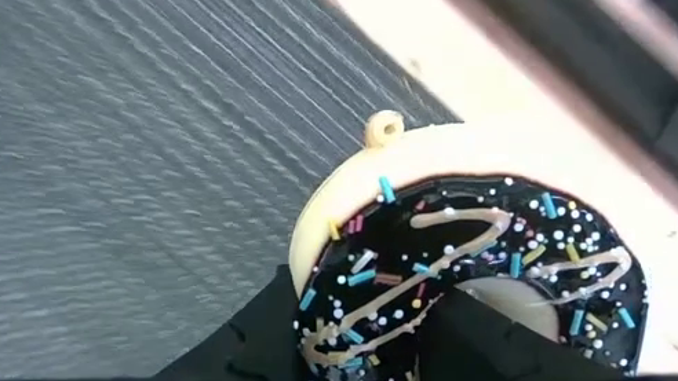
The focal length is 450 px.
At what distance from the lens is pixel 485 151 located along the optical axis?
0.090 m

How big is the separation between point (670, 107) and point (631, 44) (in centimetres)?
2.9

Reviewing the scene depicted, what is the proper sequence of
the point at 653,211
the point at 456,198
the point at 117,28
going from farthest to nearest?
the point at 653,211
the point at 117,28
the point at 456,198

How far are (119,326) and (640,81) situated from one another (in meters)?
0.221

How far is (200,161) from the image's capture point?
166 millimetres

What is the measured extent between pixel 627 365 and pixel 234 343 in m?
0.085

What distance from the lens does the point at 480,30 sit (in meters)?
0.175

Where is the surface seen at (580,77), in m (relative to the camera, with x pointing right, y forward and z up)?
(0.092, 0.179, 0.043)

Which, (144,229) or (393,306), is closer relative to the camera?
(393,306)

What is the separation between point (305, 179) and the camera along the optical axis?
0.558ft

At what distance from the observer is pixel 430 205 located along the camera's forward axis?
85 millimetres

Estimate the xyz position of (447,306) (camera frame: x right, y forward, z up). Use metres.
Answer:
(0.020, 0.083, -0.021)

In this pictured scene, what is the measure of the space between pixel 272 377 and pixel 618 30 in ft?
0.609

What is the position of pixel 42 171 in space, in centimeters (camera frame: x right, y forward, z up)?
(-11.1, 16.1, 0.7)

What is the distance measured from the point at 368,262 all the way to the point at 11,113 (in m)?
0.153

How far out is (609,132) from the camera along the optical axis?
7.13 inches

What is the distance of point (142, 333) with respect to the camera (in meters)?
0.165

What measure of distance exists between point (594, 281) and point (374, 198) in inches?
1.94

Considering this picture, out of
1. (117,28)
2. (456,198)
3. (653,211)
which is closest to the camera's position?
(456,198)

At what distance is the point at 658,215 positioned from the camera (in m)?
0.181

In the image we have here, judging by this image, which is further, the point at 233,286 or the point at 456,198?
the point at 233,286

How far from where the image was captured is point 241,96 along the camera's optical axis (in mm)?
167
